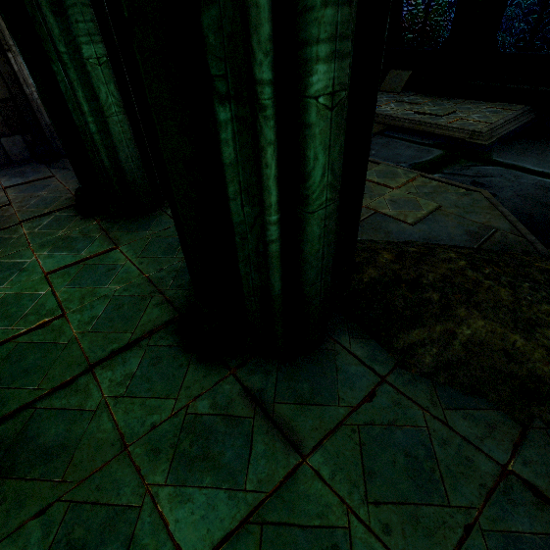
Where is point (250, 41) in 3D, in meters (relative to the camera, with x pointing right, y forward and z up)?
(-0.09, 1.21, 0.89)

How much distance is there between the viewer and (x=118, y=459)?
77.0 inches

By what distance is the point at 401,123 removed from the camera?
8309 mm

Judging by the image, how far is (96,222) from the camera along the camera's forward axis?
4324 mm

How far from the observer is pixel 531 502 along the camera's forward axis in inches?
66.1

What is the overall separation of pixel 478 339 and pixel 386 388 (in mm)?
806

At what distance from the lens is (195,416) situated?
213 cm

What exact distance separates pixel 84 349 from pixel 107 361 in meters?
0.25

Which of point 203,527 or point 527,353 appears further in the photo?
point 527,353

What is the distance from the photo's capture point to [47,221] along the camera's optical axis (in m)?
4.41

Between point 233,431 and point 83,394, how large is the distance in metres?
1.19

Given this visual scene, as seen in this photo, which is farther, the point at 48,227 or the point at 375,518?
the point at 48,227

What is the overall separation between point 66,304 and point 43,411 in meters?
1.15

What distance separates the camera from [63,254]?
3715 mm

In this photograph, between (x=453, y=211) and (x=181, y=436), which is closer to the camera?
(x=181, y=436)

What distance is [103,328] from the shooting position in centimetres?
277

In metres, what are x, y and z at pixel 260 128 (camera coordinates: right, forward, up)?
(-0.06, 1.39, 0.65)

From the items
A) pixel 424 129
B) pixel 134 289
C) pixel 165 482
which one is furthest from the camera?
pixel 424 129

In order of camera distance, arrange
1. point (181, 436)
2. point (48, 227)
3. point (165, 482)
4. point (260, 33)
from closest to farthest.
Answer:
point (260, 33) < point (165, 482) < point (181, 436) < point (48, 227)

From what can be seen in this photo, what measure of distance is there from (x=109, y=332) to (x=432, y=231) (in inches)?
153

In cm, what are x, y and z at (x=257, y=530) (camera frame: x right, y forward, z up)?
(-9, 166, -136)

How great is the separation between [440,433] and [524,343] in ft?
3.12

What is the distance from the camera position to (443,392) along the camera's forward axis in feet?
7.22
